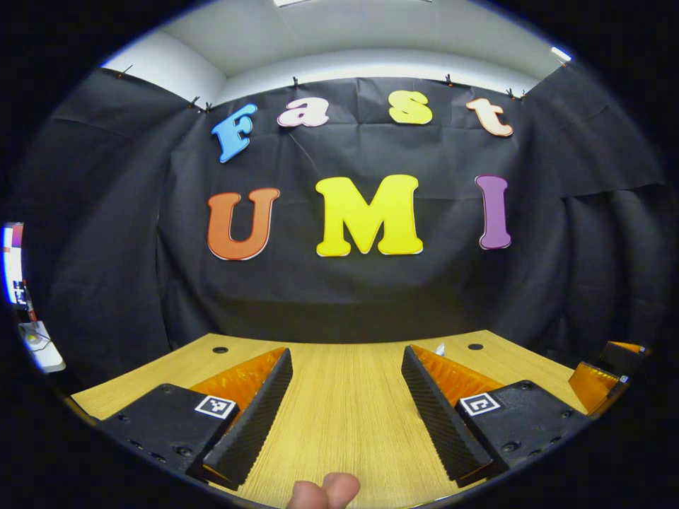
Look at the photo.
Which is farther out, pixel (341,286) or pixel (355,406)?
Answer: pixel (341,286)
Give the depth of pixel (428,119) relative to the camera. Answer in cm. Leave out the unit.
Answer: 47.0
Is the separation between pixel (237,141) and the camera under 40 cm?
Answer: No.
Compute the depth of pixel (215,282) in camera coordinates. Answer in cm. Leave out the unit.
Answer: 53.7
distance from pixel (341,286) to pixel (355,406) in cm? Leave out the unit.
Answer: 30.4
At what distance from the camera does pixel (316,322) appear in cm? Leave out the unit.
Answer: 51.6
